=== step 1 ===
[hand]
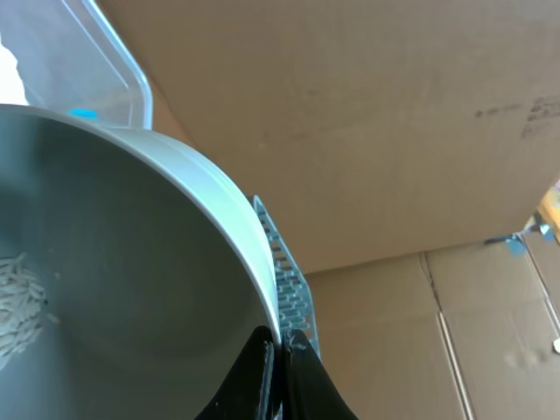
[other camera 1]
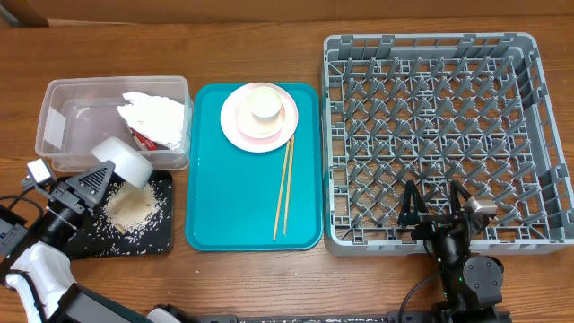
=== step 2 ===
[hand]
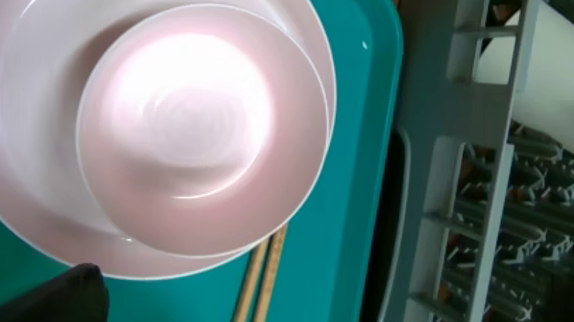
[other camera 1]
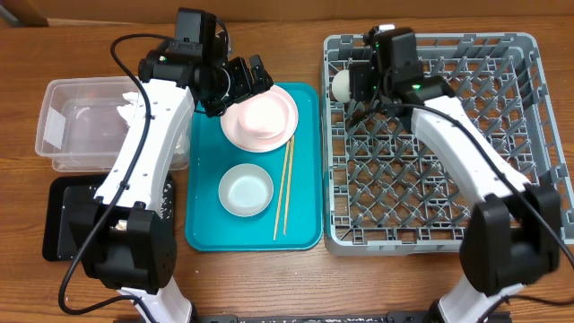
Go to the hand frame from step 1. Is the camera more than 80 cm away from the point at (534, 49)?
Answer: no
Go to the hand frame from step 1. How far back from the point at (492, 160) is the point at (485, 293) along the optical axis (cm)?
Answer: 31.6 cm
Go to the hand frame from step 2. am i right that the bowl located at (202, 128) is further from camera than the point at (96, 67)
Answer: yes
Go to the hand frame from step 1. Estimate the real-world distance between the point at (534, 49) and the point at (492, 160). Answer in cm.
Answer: 27.2 cm
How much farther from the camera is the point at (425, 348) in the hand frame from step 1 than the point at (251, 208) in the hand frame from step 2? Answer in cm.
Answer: 85.4 cm
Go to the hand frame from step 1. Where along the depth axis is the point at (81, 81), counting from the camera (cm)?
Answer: 30.1 cm
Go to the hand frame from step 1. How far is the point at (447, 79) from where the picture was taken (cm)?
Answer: 62.7 cm
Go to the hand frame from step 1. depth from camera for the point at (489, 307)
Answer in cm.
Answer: 111.4 cm
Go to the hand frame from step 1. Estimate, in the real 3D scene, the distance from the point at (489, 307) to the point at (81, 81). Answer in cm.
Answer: 119.2 cm
